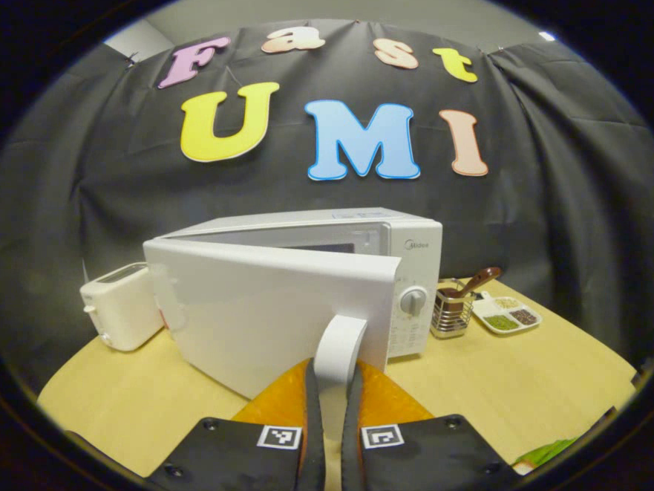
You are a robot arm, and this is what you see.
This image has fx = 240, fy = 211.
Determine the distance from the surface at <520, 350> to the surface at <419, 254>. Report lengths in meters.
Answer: 0.355 meters
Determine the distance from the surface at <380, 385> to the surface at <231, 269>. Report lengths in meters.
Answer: 0.136 meters
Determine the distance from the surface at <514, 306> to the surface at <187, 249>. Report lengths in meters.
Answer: 0.719 meters
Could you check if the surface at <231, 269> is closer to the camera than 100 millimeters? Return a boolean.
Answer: False
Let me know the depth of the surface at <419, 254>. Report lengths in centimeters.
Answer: 31.5 centimeters
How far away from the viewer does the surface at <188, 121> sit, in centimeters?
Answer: 60.7 centimeters
